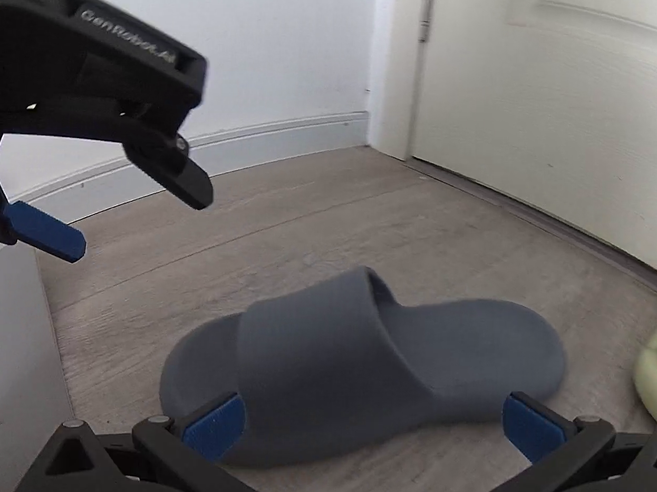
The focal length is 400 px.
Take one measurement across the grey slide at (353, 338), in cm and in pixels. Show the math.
Actual size ≈ 9.5 cm
Opposite edges: (340, 275), (376, 442)
Size in pixels = √((376 − 340)² + (442 − 275)²) = 171 px
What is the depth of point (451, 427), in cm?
23.5
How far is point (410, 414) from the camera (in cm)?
21.1
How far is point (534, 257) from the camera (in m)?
0.43
